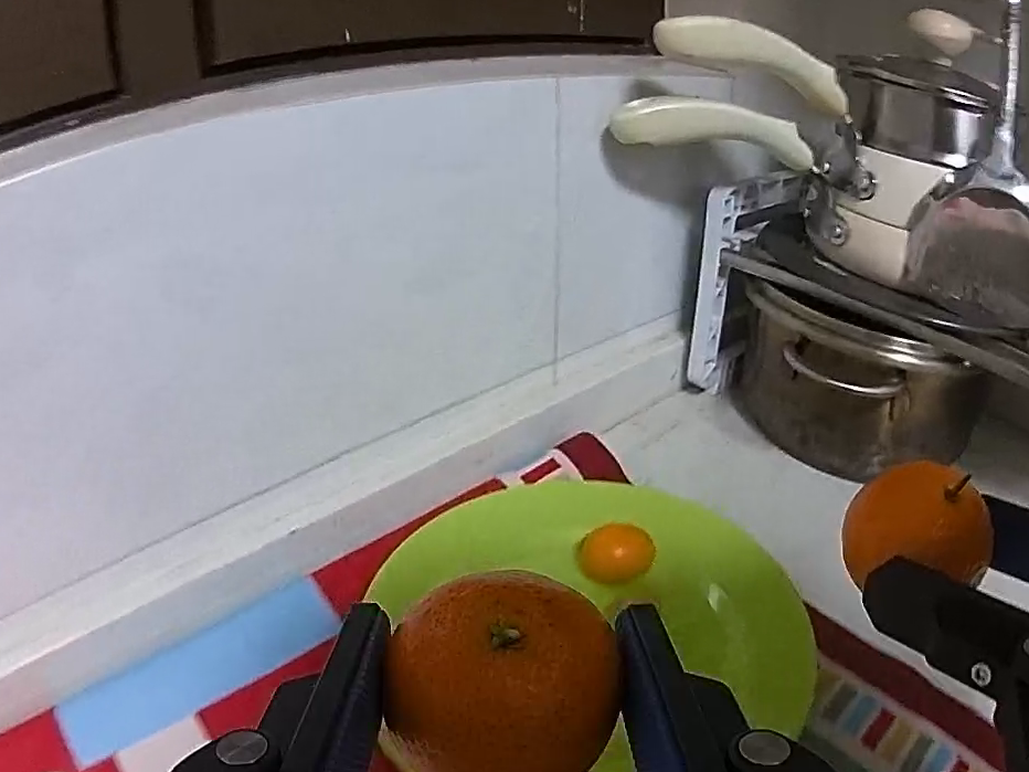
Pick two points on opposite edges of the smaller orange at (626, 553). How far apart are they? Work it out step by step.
Physical size: about 4.1 cm
Endpoints: (576, 553), (655, 553)
Size in the image = 655 - 576 = 79 px
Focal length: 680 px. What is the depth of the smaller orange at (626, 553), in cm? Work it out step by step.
Depth = focal length * physical size / size in the image = 680 * 4.1 / 79 = 35.3 cm
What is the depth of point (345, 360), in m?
0.333
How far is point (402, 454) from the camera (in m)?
0.377
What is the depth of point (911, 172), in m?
0.333
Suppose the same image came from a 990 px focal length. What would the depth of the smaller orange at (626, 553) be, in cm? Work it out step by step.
Depth = focal length * physical size / size in the image = 990 * 4.1 / 79 = 51.4 cm
